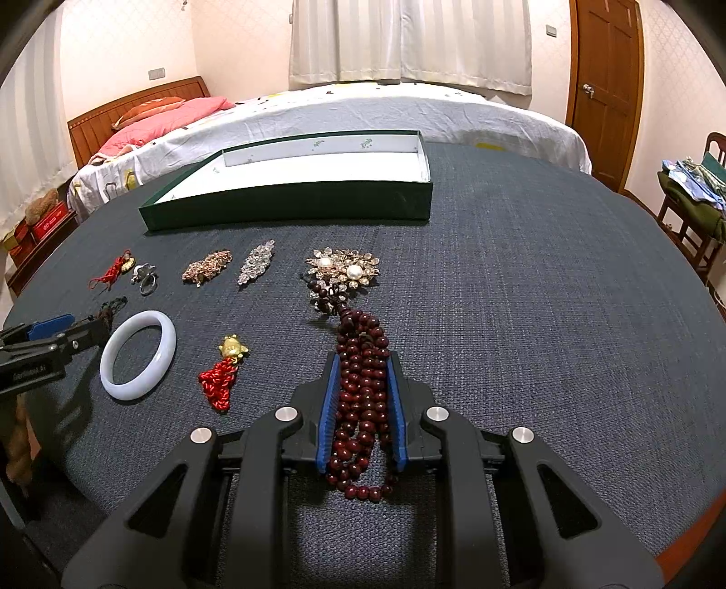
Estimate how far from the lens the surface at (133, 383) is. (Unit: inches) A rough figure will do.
5 inches
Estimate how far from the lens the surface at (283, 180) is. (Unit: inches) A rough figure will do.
13 inches
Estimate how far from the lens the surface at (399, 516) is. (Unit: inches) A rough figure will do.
3 inches
